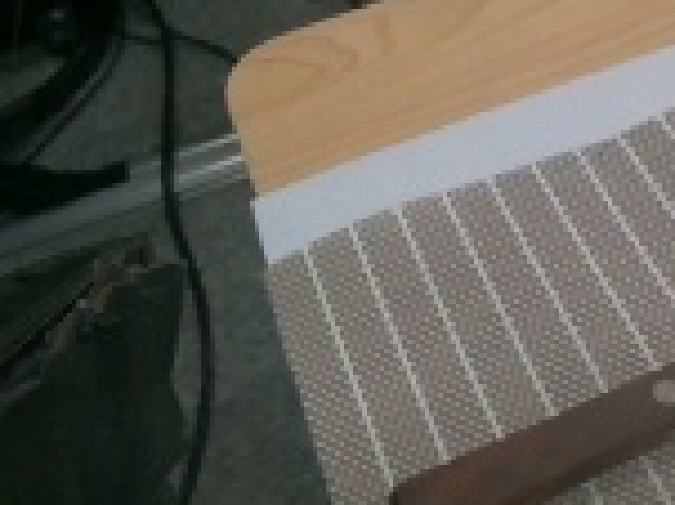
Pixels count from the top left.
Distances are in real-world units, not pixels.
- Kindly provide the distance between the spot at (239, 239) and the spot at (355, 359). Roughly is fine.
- Looks like 95 centimetres.
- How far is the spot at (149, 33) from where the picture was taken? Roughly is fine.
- Somewhere near 147 centimetres.
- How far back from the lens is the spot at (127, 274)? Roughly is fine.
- Estimated at 9 centimetres.
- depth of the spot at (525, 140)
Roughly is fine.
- Approximately 27 centimetres.
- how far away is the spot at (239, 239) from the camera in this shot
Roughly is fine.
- I'd estimate 118 centimetres.
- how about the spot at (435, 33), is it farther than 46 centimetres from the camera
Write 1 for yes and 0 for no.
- 0
